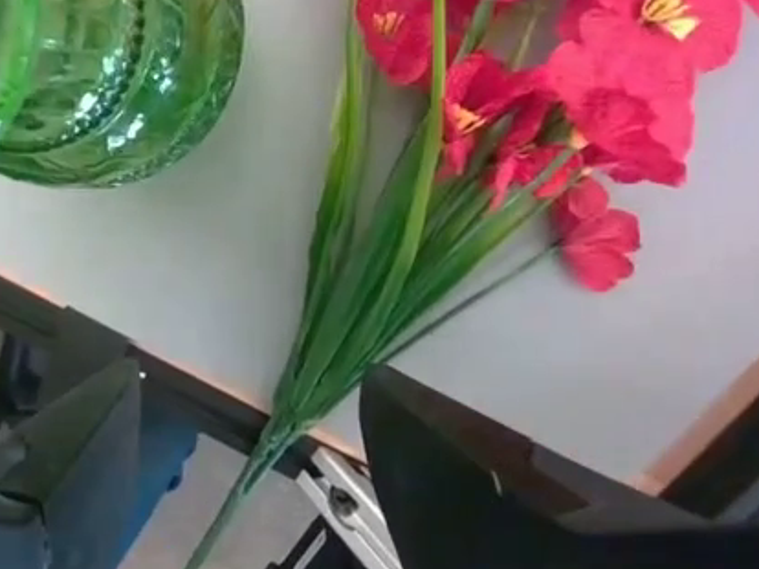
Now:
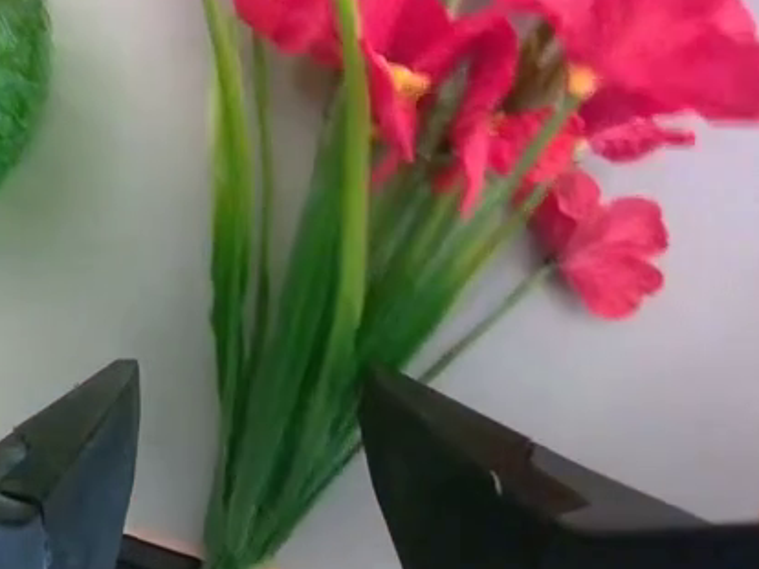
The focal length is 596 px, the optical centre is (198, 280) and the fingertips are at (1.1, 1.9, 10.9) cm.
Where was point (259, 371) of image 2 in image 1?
[337, 289]
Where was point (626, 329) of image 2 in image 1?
[605, 300]
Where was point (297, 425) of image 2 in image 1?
[355, 330]
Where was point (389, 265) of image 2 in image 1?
[440, 230]
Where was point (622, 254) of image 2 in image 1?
[607, 247]
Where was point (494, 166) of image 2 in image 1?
[517, 180]
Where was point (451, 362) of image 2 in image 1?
[472, 304]
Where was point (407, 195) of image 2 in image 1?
[462, 185]
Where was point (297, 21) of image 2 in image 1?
[406, 64]
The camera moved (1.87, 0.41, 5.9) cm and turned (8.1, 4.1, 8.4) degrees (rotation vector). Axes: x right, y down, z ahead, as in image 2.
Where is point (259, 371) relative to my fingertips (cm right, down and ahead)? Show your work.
Match in image 1: (337, 289)
Lens distortion: small
With the camera's turn undone = (337, 289) rotated by (-8.1, -4.1, -8.4) degrees = (300, 356)
Shift in x = 300 - 259 = 41 px
Pixels from centre = 300 - 198 = 102 px
Depth = (focal length * move right - pixels from centre * move ahead) / shift = (596 * 1.87 - 102 * 5.9) / 41 = (1114.52 - 601.8) / 41 = 512.72 / 41 = 12.5 cm
Right of the camera = (x - centre x) * depth / focal length = (259 - 198) * 12.5 / 596 = 1.3 cm
Down from the camera = (y - centre y) * depth / focal length = (371 - 280) * 12.5 / 596 = 1.9 cm
From the fingertips = (right, down, depth) - fingertips = (1.3, 1.9, 12.5) - (1.1, 1.9, 10.9) = (0.2, 0.0, 1.6) cm
Between the fingers? maybe
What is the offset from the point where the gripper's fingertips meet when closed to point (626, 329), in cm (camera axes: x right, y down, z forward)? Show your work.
Match in image 1: (605, 300)
Lens distortion: small
With the camera's turn undone = (605, 300) rotated by (-8.1, -4.1, -8.4) degrees = (553, 327)
Shift in x = 553 - 626 = -73 px
Pixels from centre = 553 - 198 = 355 px
Depth = (focal length * move right - pixels from centre * move ahead) / shift = (596 * 1.87 - 355 * 5.9) / (-73) = (1114.52 - 2094.5) / (-73) = -979.98 / (-73) = 13.4 cm
Right of the camera ≈ 9.8 cm
Down from the camera ≈ 1.1 cm
From the fingertips = (right, down, depth) - fingertips = (9.8, 1.1, 13.4) - (1.1, 1.9, 10.9) = (8.7, -0.8, 2.5) cm
Between the fingers? no
